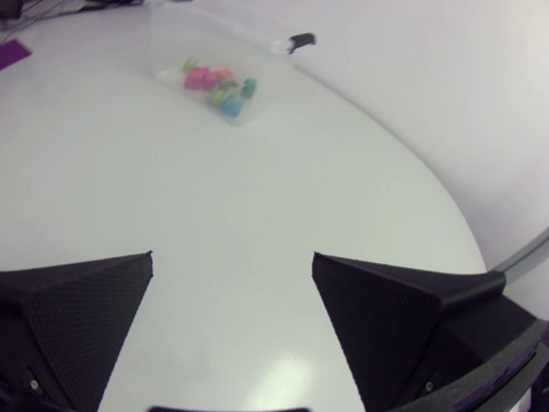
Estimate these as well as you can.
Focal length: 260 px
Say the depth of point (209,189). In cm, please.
Roughly 34.7 cm.
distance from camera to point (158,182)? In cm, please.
Roughly 32.1 cm.
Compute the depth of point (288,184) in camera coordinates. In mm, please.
Roughly 407 mm.
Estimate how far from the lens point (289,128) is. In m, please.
Roughly 0.495 m.
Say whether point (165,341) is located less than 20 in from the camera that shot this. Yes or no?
Yes.
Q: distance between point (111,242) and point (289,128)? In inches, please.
Roughly 14.9 in.
